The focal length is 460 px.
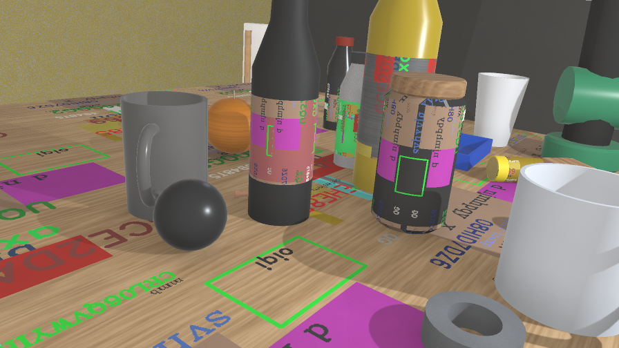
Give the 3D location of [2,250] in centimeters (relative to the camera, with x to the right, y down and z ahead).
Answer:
(-23.1, 5.7, 34.4)

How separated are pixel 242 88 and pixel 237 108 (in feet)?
1.93

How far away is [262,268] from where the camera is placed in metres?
0.35

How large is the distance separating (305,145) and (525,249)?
7.53 inches

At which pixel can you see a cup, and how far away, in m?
(498, 105), 0.730 m

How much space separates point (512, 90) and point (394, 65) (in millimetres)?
345

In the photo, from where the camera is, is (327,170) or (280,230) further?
(327,170)

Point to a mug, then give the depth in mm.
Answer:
(168, 144), 388 mm

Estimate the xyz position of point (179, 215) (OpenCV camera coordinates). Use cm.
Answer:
(-9.5, 3.0, 33.2)

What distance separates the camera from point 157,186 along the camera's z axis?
39.7 centimetres

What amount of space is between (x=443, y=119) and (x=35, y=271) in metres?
0.33

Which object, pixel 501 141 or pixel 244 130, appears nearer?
pixel 244 130

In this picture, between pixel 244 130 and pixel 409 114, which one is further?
pixel 244 130

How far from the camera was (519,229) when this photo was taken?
0.31 meters

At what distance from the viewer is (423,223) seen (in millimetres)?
412

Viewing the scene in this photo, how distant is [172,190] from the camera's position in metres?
0.34

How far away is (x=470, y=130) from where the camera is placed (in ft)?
2.83

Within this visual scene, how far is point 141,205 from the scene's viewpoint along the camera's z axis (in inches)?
15.98

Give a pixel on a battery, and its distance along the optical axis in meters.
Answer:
(507, 167), 0.565 meters

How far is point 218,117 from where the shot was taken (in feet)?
1.89
